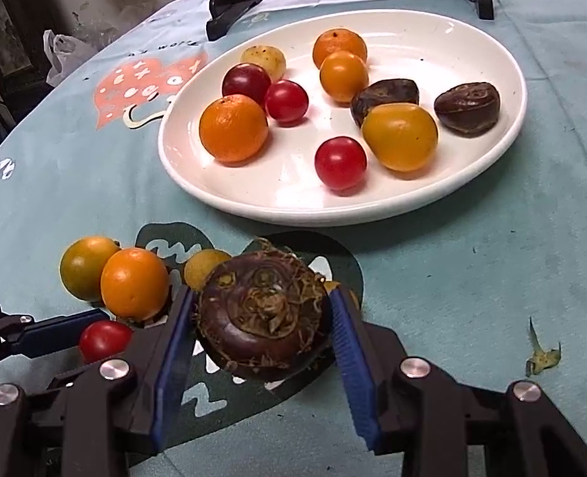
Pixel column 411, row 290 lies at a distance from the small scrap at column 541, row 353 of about 6.9 cm.
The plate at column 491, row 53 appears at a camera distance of 22.9 cm.
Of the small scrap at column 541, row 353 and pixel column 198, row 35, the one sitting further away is pixel column 198, row 35.
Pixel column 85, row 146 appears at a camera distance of 33.7 cm.
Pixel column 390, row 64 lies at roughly 28.8 cm from the camera.
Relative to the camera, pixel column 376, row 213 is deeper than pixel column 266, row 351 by 6.0 cm.
